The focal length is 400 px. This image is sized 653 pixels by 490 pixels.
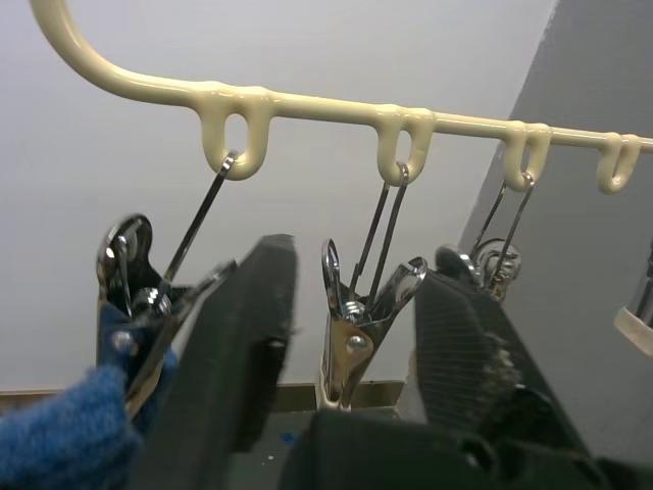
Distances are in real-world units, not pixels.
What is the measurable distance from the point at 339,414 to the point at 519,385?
3.4 centimetres

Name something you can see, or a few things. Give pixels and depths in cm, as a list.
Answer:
- blue sock [60, 433]: 7.7 cm

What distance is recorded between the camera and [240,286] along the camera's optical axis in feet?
0.244

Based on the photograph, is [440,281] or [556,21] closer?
[440,281]

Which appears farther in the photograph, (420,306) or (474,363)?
(420,306)

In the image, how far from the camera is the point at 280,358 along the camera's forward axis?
6.8 cm

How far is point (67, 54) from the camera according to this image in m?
0.144

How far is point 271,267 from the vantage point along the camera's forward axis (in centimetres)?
8.3

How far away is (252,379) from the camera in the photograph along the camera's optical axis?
62 mm

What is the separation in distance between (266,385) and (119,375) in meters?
0.033

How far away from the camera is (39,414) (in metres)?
0.078

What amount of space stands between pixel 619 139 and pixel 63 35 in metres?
0.278

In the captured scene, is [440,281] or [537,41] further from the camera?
[537,41]

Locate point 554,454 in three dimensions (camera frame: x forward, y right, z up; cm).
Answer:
(4.7, 2.7, -2.5)

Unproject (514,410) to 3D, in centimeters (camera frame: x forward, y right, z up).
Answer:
(6.2, 3.0, -2.6)

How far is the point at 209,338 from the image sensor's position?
6.1 centimetres

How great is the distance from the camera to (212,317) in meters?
0.066

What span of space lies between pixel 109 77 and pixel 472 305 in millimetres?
116
